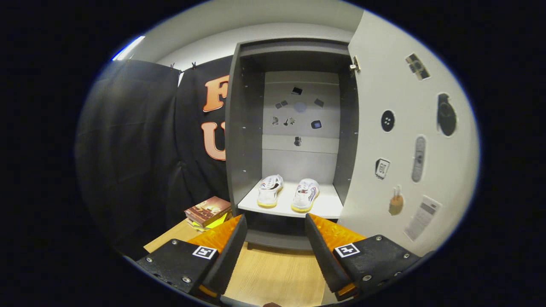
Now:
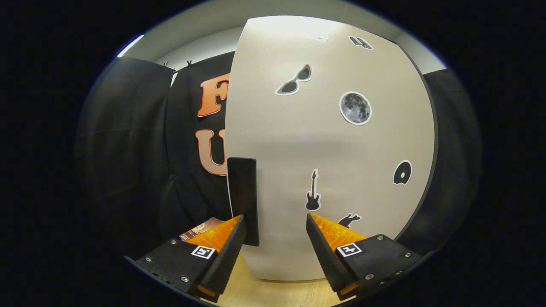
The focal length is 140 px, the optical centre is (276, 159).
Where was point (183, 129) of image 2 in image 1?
[190, 122]
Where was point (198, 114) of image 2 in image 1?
[204, 109]
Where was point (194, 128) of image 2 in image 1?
[200, 121]
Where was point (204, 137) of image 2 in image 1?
[209, 128]
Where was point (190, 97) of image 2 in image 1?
[196, 95]
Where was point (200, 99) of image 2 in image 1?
[205, 97]
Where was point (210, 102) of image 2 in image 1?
[214, 99]
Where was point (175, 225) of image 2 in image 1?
[179, 210]
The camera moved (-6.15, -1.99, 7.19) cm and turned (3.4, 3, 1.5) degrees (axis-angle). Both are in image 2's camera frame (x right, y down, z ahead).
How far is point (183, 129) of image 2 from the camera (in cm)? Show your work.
In image 1: (190, 122)
Lens distortion: too large to triangulate
Depth ~ 77.9 cm
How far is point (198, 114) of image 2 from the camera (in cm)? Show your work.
In image 1: (204, 109)
Lens distortion: too large to triangulate
Depth ~ 74.5 cm
